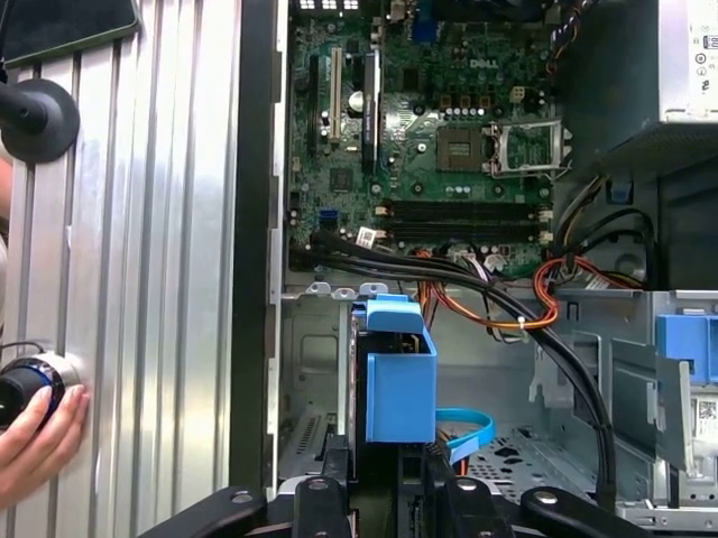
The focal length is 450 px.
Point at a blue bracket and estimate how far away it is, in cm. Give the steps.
Location: (399, 378)
Edges: (367, 368), (435, 368)
Apparent span = 435 - 367 = 68 px
Actual span ≈ 1.9 cm
Distance from the camera = focal length * actual span / apparent span = 450 * 1.9 / 68 = 12.6 cm
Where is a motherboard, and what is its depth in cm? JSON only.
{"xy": [430, 139], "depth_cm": 41.6}
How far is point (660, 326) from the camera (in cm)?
26.0
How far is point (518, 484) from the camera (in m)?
0.311
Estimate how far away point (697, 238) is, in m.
0.374
